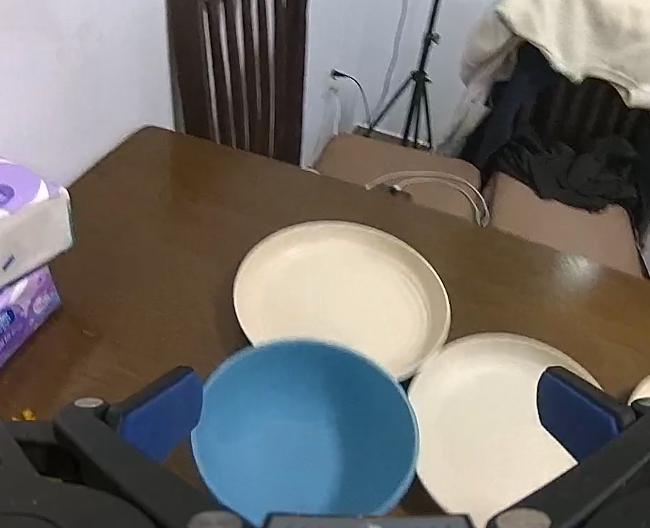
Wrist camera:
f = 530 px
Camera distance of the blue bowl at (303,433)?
388 mm

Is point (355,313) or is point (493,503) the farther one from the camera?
point (355,313)

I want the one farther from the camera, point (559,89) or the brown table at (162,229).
point (559,89)

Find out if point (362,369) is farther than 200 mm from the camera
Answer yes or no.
yes

